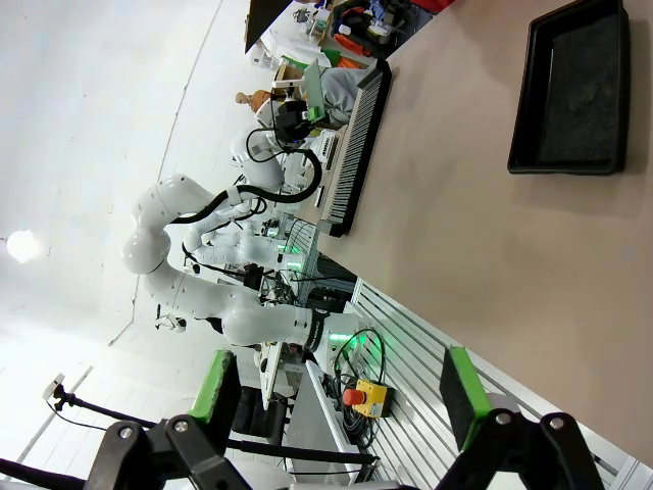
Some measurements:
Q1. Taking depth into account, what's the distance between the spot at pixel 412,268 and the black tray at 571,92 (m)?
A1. 0.35

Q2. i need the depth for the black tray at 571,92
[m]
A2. 0.27

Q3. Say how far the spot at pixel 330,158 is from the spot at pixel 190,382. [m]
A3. 3.32

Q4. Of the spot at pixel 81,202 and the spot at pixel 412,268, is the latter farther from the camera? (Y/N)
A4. N

